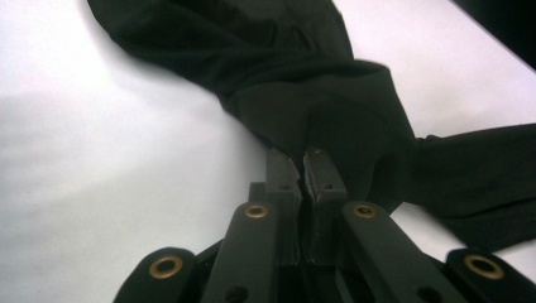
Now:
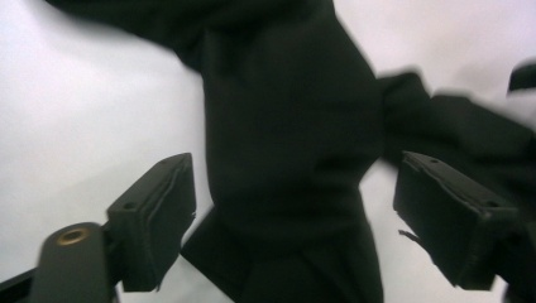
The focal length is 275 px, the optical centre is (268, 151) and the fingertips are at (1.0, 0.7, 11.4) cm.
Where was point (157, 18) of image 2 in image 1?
[211, 66]
